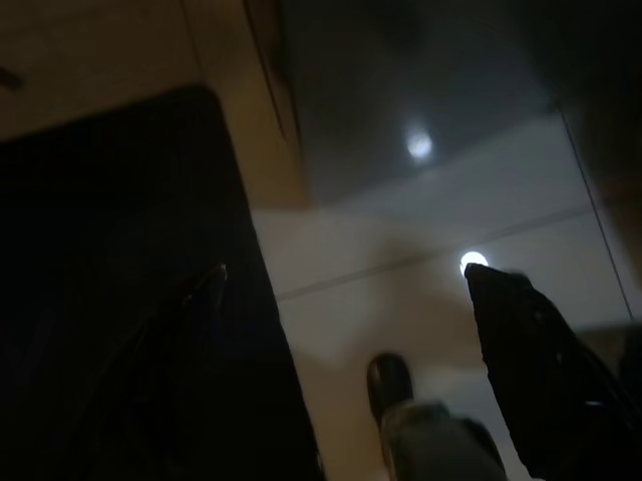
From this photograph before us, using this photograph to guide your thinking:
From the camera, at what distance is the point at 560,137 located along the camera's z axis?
0.647m

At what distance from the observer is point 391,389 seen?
60.5 centimetres

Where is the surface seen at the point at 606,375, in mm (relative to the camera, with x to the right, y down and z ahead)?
(50, 24, 70)

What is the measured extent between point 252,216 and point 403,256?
0.256m

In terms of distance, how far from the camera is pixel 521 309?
8.4 centimetres

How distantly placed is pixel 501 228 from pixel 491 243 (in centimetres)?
2.8

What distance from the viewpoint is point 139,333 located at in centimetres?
7.9

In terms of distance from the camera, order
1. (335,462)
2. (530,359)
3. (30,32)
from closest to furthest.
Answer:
1. (530,359)
2. (335,462)
3. (30,32)

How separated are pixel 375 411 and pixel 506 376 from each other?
1.902 ft

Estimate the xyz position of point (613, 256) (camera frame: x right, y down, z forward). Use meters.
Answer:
(0.460, 0.023, 0.630)

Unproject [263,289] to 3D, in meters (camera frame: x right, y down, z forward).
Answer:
(-0.093, 0.078, 0.656)

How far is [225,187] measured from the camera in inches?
26.51

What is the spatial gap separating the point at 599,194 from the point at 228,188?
0.603 meters

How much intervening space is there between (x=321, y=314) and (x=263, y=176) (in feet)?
0.809

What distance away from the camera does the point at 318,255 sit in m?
0.664

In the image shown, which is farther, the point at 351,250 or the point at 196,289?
the point at 351,250

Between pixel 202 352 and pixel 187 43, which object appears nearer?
pixel 202 352

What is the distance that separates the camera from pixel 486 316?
98mm

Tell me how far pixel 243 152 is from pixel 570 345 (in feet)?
2.146

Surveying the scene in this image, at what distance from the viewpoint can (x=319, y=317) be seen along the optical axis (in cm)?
65.5

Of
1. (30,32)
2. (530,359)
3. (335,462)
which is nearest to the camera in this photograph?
(530,359)

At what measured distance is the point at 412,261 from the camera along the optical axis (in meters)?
0.653

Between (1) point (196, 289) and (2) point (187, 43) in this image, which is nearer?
(1) point (196, 289)
